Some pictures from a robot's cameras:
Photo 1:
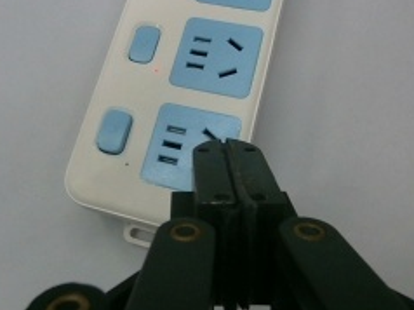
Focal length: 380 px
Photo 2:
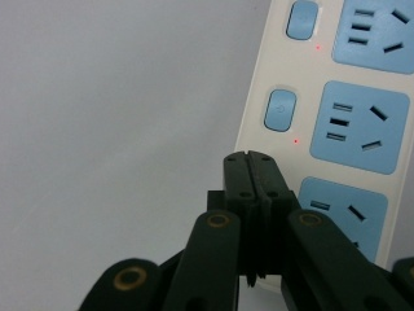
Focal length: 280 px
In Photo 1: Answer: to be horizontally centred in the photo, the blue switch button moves right.
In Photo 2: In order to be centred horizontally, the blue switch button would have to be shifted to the left.
